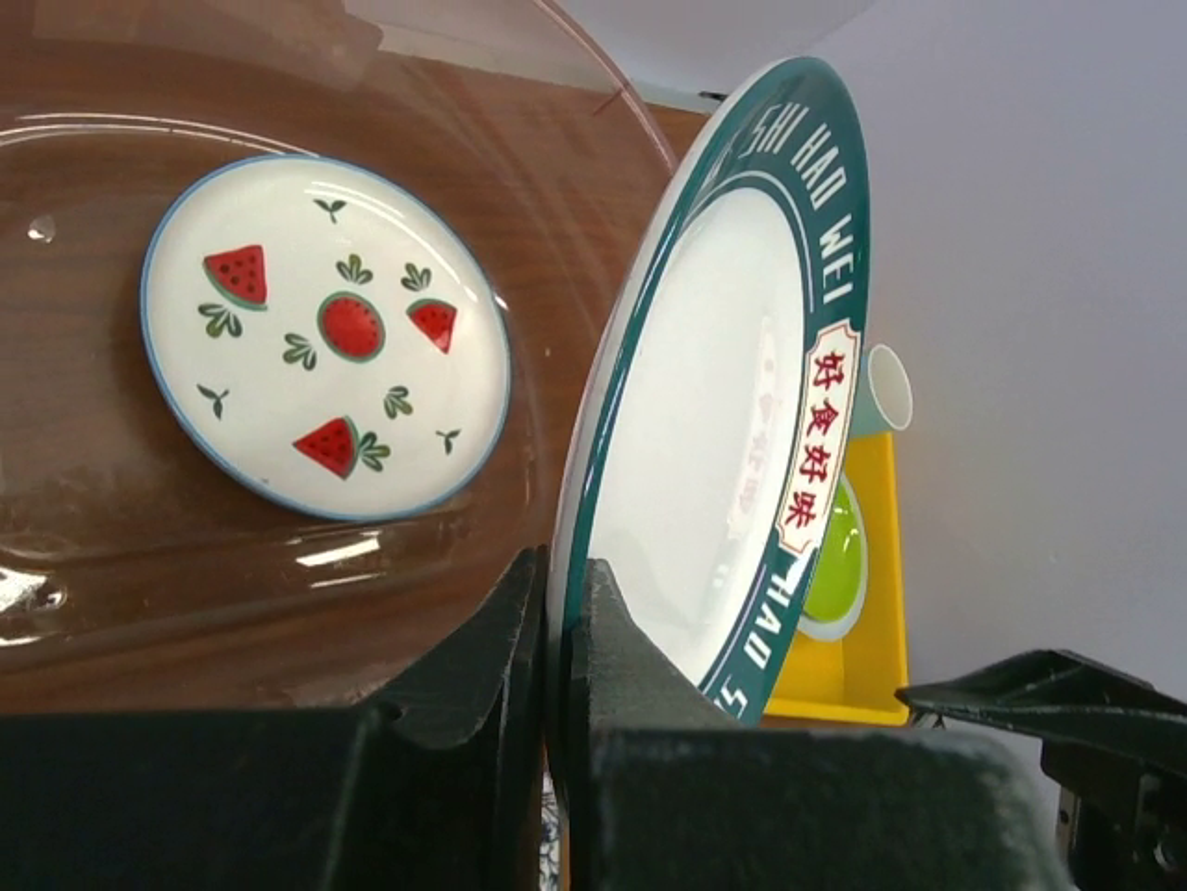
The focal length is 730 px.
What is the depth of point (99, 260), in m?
0.342
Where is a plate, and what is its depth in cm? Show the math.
Location: (327, 338)
Edges: (182, 195), (467, 480)
Apparent size = sqrt((467 - 182)**2 + (480 - 195)**2) = 403 px
Actual size ~ 20.0 cm
Distance = focal length * actual size / apparent size = 730 * 20.0 / 403 = 36.2 cm
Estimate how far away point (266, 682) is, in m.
0.357
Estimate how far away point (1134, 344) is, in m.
0.625
